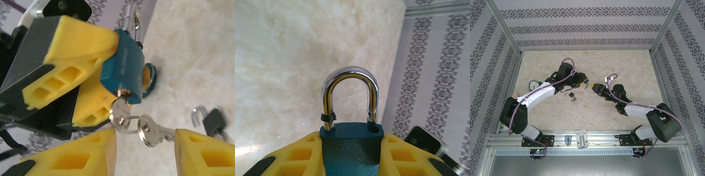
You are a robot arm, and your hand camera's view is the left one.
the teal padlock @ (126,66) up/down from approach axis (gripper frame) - Up by 0.02 metres
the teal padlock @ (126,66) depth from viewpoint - 0.12 metres
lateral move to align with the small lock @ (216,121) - Right by 0.10 metres
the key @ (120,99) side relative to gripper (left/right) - Left
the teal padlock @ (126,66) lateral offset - Left by 0.01 metres
